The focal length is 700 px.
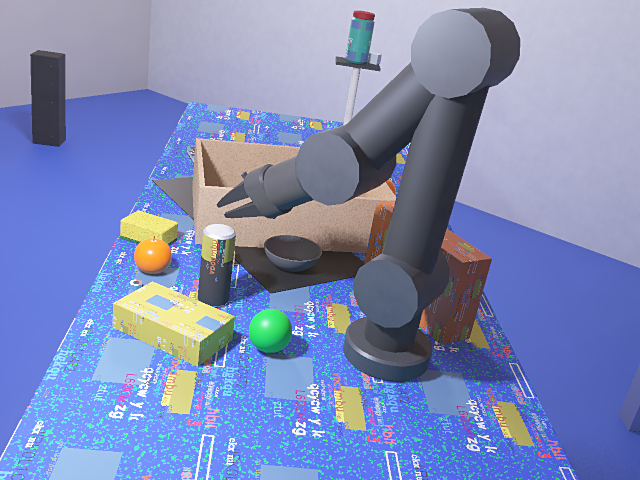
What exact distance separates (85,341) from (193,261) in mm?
316

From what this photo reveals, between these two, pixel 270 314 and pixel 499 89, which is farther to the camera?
pixel 499 89

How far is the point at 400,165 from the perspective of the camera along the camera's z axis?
79.77 inches

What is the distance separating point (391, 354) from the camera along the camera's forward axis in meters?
1.058

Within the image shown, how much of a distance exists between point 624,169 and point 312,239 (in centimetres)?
297.5

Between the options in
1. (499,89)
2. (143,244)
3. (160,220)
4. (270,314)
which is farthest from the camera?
(499,89)

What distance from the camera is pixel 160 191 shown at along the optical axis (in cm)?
158.5

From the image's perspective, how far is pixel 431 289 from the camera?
102.2 centimetres

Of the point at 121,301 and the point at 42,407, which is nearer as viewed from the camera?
the point at 42,407

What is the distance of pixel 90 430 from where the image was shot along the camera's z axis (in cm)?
86.6

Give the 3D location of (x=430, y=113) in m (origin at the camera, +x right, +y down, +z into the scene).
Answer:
(0.145, -0.166, 0.914)

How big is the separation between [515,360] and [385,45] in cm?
360.3

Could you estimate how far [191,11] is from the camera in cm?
532.0

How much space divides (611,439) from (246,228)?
176.7 centimetres

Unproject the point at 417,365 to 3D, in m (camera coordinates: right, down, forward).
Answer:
(0.148, 0.190, 1.053)

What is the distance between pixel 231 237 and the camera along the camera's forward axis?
112.2 centimetres

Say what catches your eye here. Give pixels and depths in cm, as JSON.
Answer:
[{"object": "box", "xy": [173, 323], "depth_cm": 102.8}, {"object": "ball", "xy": [270, 330], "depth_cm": 103.7}]

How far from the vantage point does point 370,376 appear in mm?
1058
